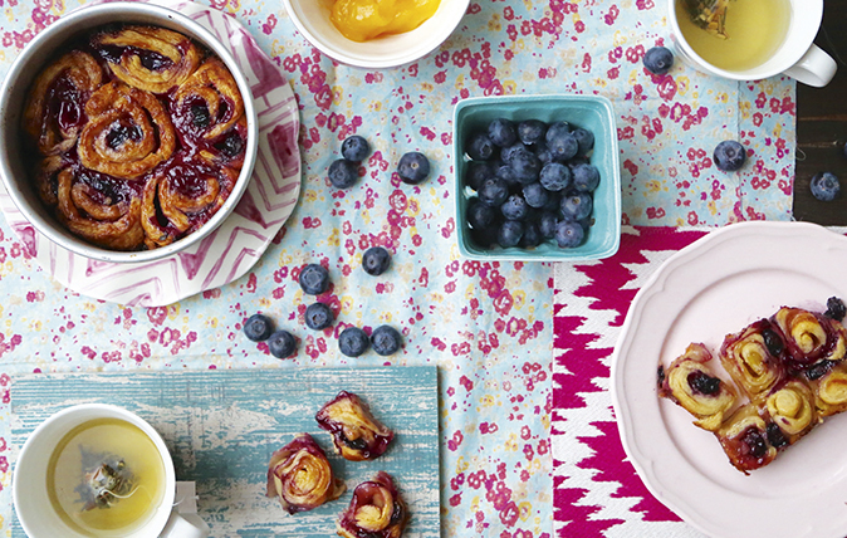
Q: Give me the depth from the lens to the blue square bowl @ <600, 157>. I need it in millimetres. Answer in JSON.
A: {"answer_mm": 477}
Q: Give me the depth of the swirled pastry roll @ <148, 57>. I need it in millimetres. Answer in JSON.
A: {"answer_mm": 447}
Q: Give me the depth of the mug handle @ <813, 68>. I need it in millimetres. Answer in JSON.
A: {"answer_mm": 465}
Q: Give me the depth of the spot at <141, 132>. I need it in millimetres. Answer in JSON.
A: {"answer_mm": 444}
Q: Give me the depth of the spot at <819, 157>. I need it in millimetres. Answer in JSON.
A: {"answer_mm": 509}
